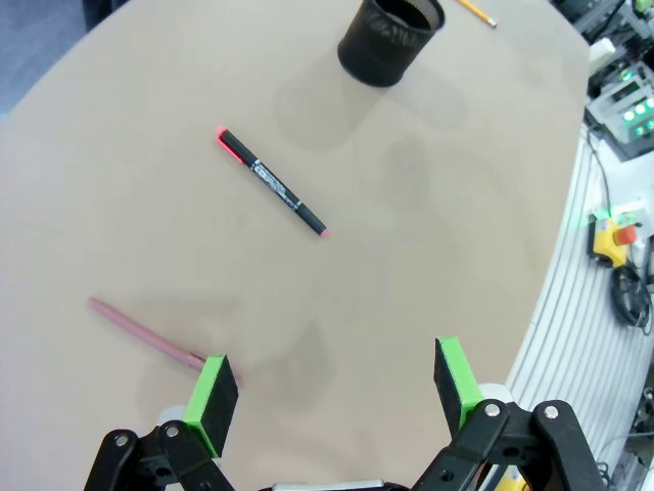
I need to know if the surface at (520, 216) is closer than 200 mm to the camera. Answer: no
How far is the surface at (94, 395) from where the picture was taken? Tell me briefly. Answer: That's 253 mm.
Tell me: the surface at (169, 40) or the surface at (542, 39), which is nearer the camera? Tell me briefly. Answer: The surface at (169, 40) sits closer.
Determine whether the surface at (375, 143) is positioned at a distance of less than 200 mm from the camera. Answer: no
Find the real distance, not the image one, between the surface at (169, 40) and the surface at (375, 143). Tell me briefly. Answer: That's roughly 251 mm.
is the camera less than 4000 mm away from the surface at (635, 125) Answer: yes
